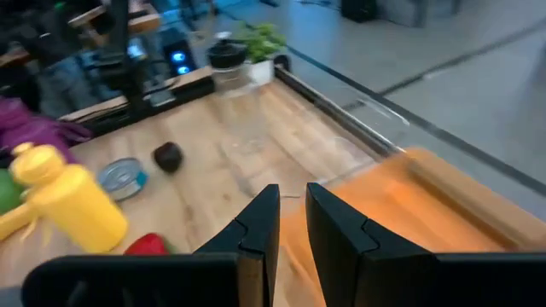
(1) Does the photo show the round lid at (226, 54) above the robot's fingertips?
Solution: Yes.
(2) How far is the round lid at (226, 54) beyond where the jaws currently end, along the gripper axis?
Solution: It's 0.360 m.
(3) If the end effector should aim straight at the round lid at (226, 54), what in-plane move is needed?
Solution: 0.082 m left and 0.047 m up, roughly.
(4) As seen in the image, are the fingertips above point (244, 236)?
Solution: Yes.
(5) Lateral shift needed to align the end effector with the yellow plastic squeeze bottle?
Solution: 0.275 m left or so.
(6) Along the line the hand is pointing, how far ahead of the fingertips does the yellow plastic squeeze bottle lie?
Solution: Close to 0.214 m.
